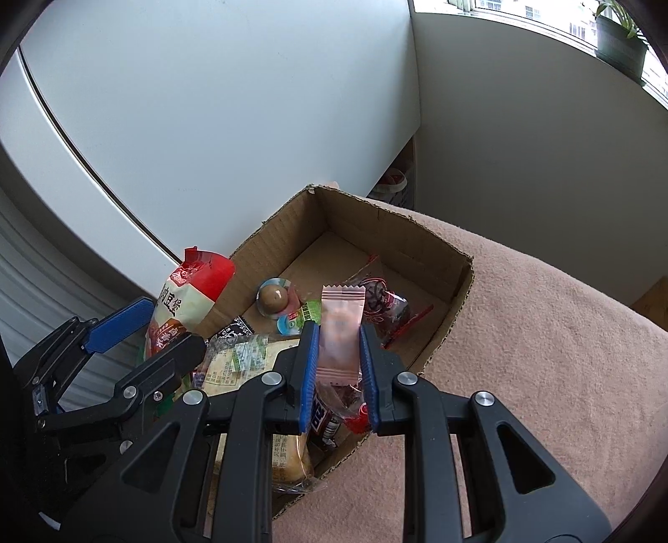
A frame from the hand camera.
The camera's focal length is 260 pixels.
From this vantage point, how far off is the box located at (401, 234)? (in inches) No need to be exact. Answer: approximately 8in
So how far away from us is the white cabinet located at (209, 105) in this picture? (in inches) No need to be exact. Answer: approximately 7in
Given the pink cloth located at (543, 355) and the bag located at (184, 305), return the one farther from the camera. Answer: the pink cloth
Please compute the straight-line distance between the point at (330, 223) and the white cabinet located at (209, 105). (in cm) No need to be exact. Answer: approximately 17cm
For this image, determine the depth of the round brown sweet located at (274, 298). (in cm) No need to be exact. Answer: approximately 23cm
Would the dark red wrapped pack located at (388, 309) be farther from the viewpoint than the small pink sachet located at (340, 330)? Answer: yep
